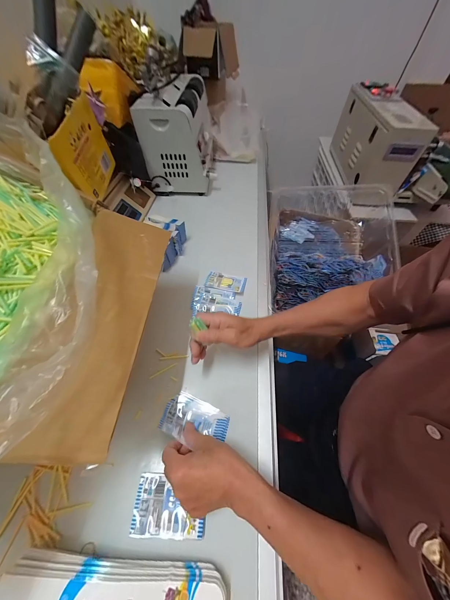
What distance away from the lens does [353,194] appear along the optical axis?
0.692 metres

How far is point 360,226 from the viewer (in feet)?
2.496

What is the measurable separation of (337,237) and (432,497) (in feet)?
2.452

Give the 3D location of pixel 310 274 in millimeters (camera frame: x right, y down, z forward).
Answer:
(258, -76, 634)

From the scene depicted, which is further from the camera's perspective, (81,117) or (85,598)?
(81,117)

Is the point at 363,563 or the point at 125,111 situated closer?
the point at 363,563

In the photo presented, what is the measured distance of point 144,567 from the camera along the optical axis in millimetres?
265

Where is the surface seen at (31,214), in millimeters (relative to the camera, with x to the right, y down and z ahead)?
(-300, -133, 327)

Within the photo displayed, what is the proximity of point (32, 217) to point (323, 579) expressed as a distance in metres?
0.584

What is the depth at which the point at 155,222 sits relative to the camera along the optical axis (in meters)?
0.606

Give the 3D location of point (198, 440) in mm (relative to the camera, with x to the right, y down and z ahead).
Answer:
(-40, 211, 317)

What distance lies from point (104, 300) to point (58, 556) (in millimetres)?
325

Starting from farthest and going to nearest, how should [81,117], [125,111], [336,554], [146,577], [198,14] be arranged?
1. [198,14]
2. [125,111]
3. [81,117]
4. [146,577]
5. [336,554]

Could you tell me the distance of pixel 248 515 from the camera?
0.850 feet

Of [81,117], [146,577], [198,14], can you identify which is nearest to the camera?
[146,577]

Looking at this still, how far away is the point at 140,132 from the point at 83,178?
0.280 m

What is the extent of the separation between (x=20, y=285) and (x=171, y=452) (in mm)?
301

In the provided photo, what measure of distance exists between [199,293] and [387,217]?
848 millimetres

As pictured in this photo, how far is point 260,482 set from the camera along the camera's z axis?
0.880 feet

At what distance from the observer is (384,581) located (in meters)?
0.206

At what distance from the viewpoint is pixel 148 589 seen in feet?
0.805

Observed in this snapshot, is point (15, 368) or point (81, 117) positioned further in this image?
point (81, 117)

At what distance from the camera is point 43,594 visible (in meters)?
0.244
